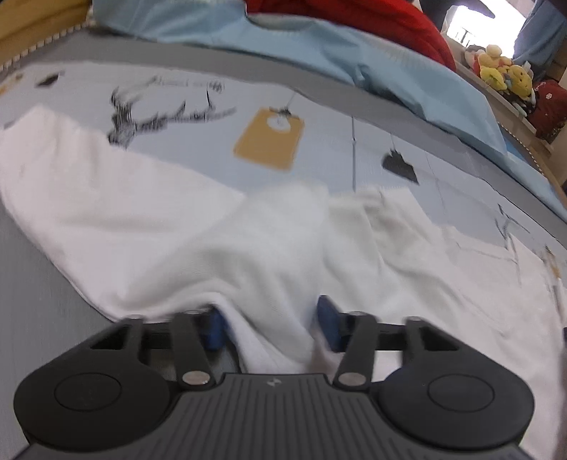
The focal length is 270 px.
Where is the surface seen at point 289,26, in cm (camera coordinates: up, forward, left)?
(46.5, 47.5, -1.8)

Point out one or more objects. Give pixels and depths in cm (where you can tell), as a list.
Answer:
- white garment [183, 226]
- printed bed sheet [319, 148]: 21.2 cm
- light blue cloth [319, 48]: 46.4 cm

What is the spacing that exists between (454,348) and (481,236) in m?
0.182

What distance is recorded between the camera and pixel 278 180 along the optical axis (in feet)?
0.580

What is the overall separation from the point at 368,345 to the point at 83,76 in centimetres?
40.8

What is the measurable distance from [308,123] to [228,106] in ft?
0.250

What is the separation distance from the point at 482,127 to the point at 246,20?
0.607 meters

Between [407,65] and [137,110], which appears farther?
[407,65]

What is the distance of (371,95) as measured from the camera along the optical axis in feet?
1.127

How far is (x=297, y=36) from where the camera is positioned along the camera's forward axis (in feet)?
1.538

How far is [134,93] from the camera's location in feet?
0.704

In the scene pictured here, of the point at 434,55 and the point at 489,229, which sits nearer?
the point at 489,229

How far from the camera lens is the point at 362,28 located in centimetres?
48.4

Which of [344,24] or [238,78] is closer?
[238,78]

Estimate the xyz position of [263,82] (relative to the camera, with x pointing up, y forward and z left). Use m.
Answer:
(0.173, 0.275, 0.022)

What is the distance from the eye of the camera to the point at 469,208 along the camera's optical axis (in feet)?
0.739

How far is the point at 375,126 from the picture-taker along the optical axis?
0.272 m

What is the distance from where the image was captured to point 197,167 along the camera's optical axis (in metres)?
0.167
